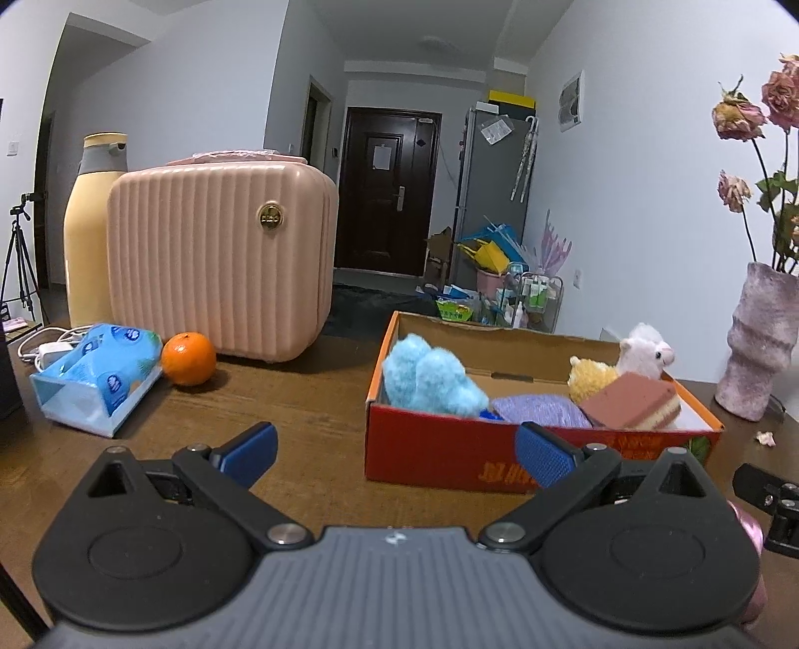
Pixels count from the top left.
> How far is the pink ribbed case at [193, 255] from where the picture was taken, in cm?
37.4 centimetres
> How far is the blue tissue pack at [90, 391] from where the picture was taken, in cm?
23.3 centimetres
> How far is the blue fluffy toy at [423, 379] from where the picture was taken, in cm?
25.1 centimetres
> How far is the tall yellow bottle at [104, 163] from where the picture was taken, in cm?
37.9 centimetres
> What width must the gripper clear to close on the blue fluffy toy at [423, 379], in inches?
1.8 inches
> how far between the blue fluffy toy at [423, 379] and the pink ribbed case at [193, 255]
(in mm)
303 millimetres
